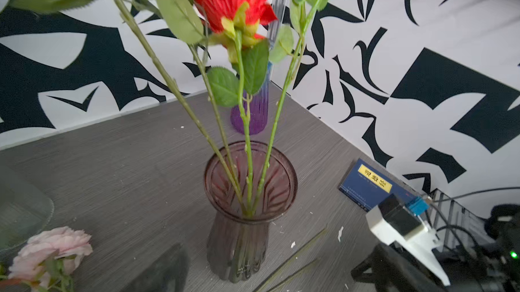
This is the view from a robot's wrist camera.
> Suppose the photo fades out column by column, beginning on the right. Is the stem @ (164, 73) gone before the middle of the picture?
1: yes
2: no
2
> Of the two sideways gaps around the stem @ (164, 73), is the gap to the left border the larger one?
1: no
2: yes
1
